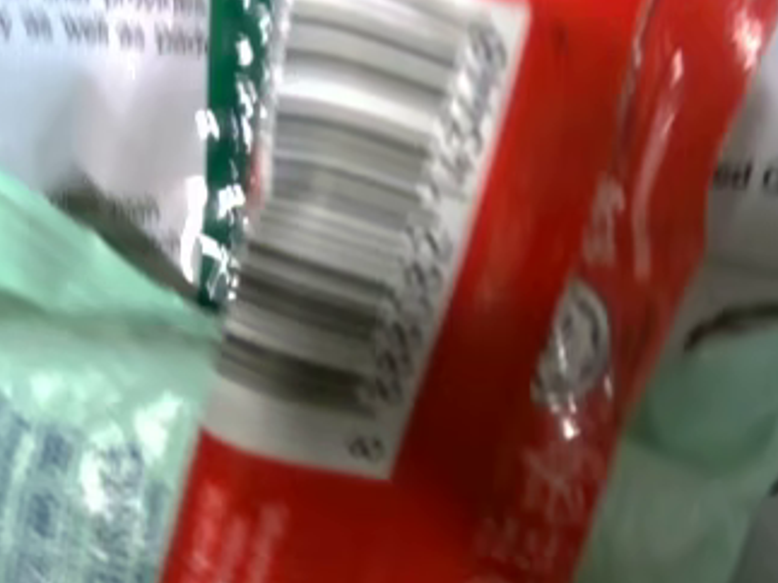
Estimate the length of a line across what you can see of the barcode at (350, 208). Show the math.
True span: about 1.3 cm
Endpoints: (266, 192), (469, 232)
Apparent span = sqrt((469 - 266)^2 + (232 - 192)^2) = 207 px
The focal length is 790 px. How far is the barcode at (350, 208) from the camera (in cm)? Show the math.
Distance = focal length * true span / apparent span = 790 * 1.3 / 207 = 5.0 cm
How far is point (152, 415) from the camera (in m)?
0.060
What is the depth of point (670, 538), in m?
0.064
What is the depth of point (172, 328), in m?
0.068
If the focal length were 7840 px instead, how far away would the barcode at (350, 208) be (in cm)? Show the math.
Distance = focal length * true span / apparent span = 7840 * 1.3 / 207 = 49.2 cm
